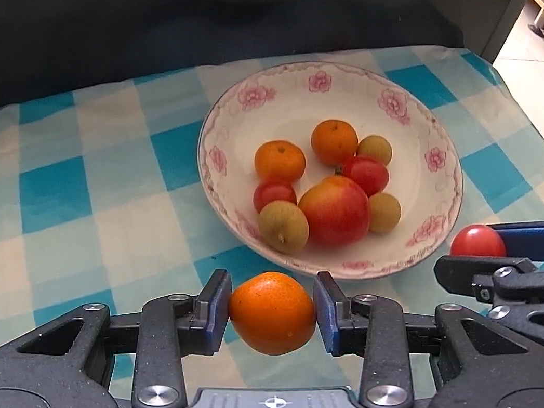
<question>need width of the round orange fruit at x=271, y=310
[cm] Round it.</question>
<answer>3</answer>
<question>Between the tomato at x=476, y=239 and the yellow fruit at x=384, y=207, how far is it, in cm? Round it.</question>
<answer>8</answer>
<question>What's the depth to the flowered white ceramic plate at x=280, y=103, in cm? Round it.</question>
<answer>30</answer>
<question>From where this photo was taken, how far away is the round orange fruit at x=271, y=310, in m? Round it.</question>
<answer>0.13</answer>
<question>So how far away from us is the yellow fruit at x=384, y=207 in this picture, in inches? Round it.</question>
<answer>9</answer>
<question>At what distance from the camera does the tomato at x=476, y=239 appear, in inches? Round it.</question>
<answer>6</answer>
